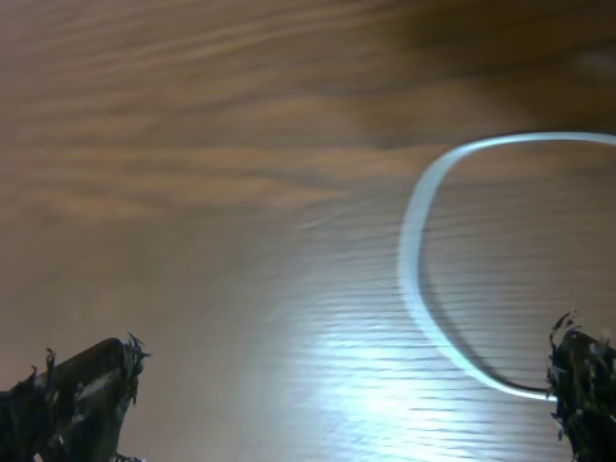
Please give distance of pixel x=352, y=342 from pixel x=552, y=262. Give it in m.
Estimated: 0.101 meters.
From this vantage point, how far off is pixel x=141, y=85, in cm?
About 22.9 centimeters from the camera.
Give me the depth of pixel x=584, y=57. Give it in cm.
Estimated at 15.9 centimeters.
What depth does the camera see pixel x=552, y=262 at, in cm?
Roughly 17.4 centimeters from the viewpoint.
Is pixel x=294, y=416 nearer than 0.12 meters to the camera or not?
No.
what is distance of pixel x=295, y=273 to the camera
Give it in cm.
About 21.5 centimeters from the camera.
